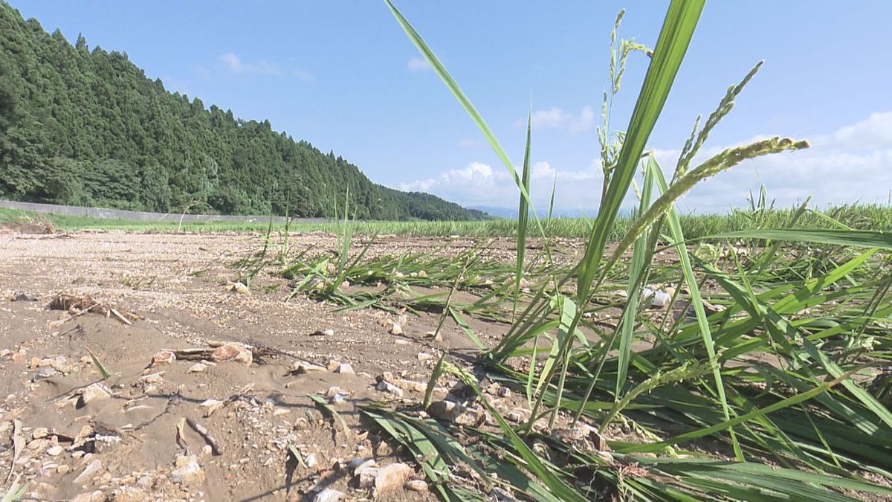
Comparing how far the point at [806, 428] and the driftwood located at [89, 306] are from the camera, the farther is the driftwood located at [89, 306].
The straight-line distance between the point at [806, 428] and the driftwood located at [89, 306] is 186 centimeters.
